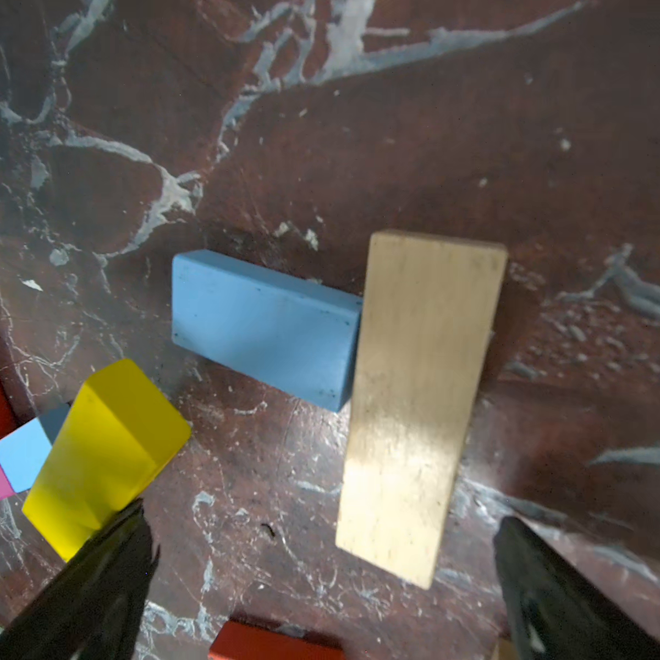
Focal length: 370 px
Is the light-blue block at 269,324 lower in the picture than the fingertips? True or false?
false
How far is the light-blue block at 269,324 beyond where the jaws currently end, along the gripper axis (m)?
0.030 m
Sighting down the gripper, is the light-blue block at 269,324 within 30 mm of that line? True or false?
false
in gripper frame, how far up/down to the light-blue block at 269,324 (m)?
up 0.041 m
